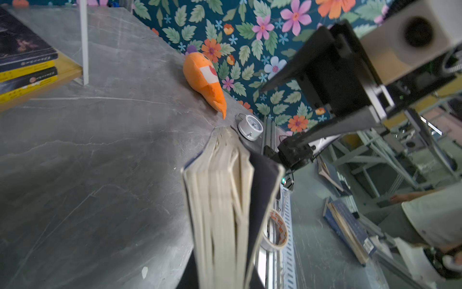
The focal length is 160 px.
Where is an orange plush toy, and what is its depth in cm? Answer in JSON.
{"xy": [199, 71], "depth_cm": 50.0}
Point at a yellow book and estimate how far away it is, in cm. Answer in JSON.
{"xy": [31, 69], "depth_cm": 23.6}
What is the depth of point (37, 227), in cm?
20.6
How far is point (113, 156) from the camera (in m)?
0.30
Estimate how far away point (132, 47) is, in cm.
51.4
